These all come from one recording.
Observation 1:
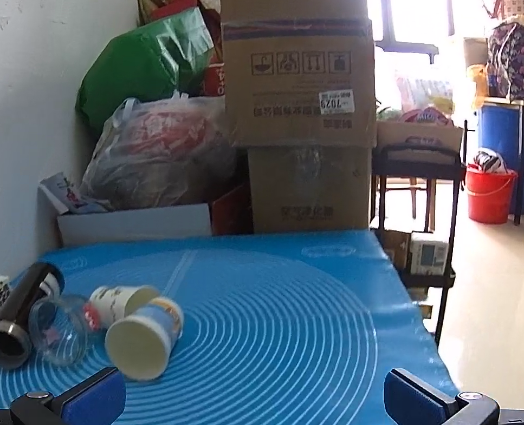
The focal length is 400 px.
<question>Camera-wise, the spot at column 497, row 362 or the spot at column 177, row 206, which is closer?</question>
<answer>the spot at column 177, row 206</answer>
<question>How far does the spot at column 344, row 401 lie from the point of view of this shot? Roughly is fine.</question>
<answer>approximately 33 centimetres</answer>
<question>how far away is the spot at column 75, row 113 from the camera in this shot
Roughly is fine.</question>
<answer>approximately 97 centimetres</answer>
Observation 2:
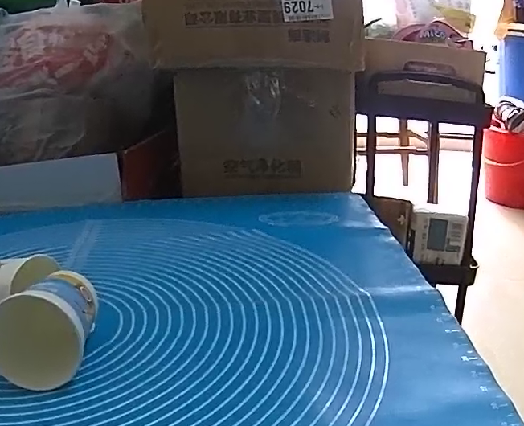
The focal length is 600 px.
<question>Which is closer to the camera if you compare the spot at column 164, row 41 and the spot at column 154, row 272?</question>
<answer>the spot at column 154, row 272</answer>
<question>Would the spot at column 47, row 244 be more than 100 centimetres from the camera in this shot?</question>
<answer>no</answer>
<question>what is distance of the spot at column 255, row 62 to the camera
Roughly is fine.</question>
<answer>approximately 72 centimetres</answer>
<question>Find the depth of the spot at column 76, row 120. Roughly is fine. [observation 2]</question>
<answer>approximately 81 centimetres</answer>
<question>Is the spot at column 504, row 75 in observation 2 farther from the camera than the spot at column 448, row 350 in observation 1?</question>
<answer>yes</answer>
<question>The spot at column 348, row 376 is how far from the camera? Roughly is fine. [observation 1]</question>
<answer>approximately 37 centimetres</answer>
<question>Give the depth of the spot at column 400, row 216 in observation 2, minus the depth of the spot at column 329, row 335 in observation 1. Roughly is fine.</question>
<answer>48 centimetres</answer>
